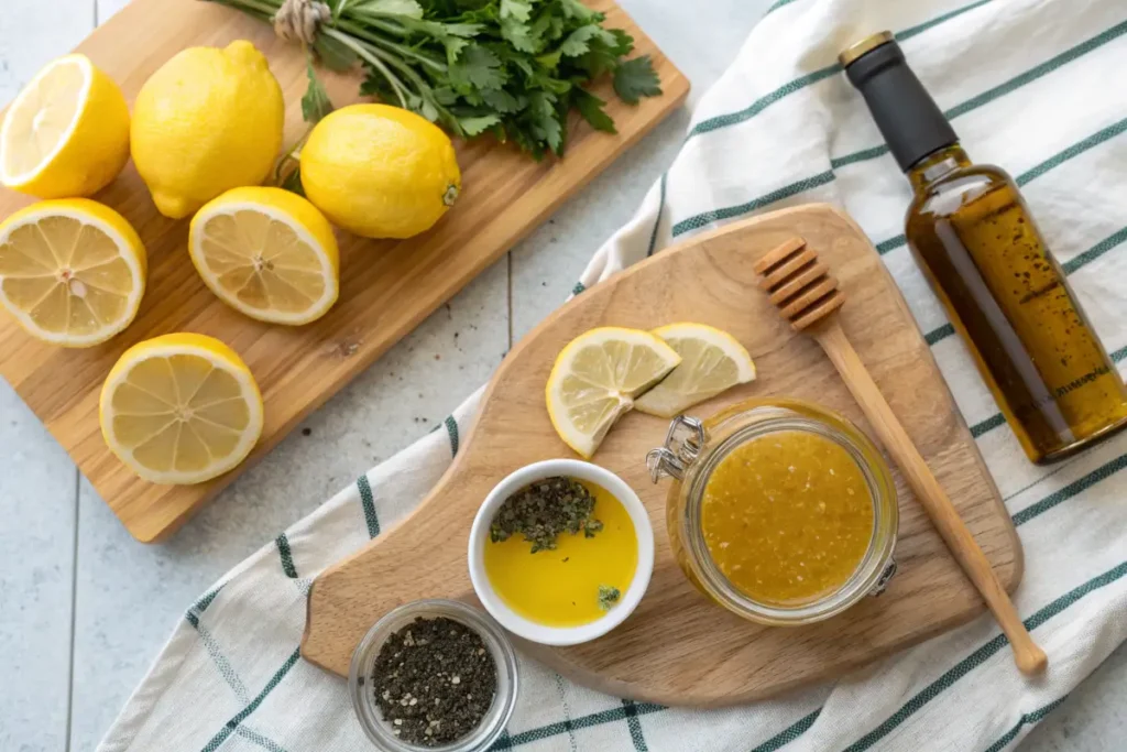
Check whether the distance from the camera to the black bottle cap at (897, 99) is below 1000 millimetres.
yes
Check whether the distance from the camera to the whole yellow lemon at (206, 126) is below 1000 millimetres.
yes
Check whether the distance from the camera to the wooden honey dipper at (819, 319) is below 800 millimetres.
yes
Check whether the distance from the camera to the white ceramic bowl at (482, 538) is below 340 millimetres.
no
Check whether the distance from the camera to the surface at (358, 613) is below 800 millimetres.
yes
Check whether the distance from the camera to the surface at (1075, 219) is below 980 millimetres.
yes
